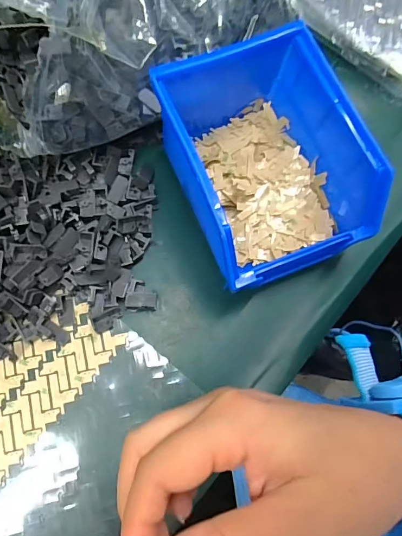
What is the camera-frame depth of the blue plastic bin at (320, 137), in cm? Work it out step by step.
Opposite edges: (222, 47), (322, 262)
Real span across the line of sight: about 15.7 cm
Apparent span = sqrt((322 - 222)^2 + (262 - 47)^2) = 237 px
Focal length: about 400 px
Distance from the camera = focal length * real span / apparent span = 400 * 15.7 / 237 = 26.5 cm
